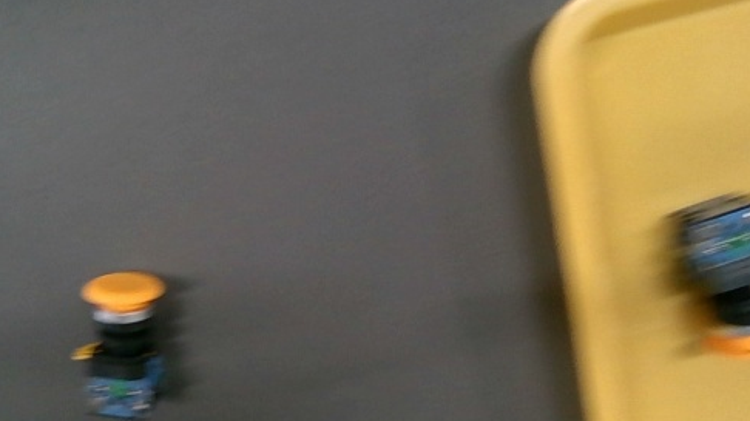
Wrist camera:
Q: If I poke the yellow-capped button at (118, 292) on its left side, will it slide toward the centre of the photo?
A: yes
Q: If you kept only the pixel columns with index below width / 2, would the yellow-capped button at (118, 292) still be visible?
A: yes
